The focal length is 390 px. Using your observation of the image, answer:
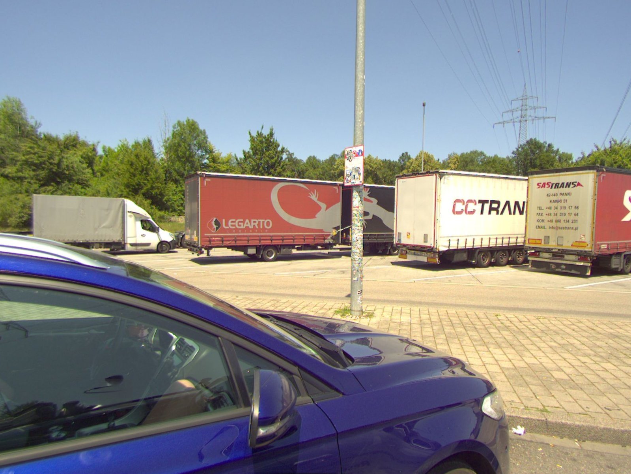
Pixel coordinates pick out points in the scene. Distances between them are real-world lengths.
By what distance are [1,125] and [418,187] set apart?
141 feet

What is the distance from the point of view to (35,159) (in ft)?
116

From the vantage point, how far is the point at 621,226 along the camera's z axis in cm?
1588

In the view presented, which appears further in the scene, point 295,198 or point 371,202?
point 371,202

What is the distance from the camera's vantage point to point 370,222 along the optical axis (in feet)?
72.9

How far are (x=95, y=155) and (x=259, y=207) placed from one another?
109 feet

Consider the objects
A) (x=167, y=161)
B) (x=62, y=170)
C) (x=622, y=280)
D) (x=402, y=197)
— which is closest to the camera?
(x=622, y=280)

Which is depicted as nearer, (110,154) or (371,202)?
(371,202)

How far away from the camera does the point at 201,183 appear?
1718 centimetres

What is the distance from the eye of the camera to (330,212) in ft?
68.7

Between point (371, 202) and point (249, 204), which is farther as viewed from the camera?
point (371, 202)

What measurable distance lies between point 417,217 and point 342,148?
1084 centimetres

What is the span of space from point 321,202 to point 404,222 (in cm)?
491

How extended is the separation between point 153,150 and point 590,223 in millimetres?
42923

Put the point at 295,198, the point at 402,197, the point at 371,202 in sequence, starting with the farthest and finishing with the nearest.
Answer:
the point at 371,202, the point at 295,198, the point at 402,197

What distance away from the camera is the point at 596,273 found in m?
15.1

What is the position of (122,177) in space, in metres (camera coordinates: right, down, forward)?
(-18.39, -5.43, 36.45)

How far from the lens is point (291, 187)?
64.1 feet

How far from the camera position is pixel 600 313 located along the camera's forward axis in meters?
7.51

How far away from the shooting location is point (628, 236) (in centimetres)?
1612

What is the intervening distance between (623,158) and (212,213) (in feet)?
129

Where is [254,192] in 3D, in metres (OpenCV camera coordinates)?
(-2.91, -2.02, 18.56)

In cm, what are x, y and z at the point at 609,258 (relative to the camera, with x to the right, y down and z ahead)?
(1161, 81, 1562)
